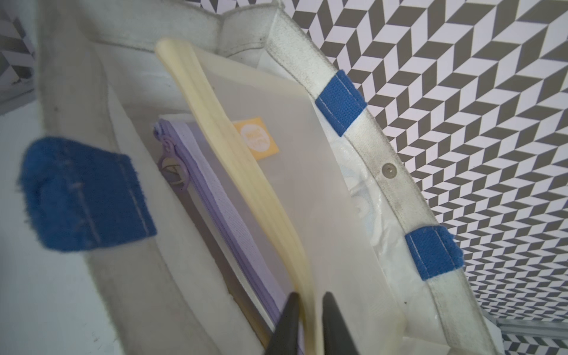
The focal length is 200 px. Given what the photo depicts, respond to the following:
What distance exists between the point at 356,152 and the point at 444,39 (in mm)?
160

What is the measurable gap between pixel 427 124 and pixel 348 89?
177 mm

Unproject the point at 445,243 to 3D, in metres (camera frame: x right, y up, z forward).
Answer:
(0.130, -0.048, 0.169)

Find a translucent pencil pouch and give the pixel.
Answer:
[291,184]

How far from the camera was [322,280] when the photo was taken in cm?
13.3

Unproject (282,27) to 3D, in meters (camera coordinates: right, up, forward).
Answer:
(-0.009, 0.124, 0.168)

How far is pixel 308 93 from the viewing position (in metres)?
0.19

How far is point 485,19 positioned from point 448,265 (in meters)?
0.23

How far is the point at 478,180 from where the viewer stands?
0.31m

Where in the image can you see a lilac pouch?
(196, 184)

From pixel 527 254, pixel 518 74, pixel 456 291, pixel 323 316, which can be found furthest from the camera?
pixel 527 254

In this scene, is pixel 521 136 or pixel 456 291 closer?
pixel 456 291

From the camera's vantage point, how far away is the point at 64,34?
0.289 feet

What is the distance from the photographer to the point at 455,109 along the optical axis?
0.859ft

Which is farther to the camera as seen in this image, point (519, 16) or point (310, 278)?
point (519, 16)

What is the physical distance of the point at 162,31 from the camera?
0.12 m

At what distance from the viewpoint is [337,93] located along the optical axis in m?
0.18

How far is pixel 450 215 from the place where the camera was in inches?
14.80

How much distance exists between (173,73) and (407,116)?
30.3 cm
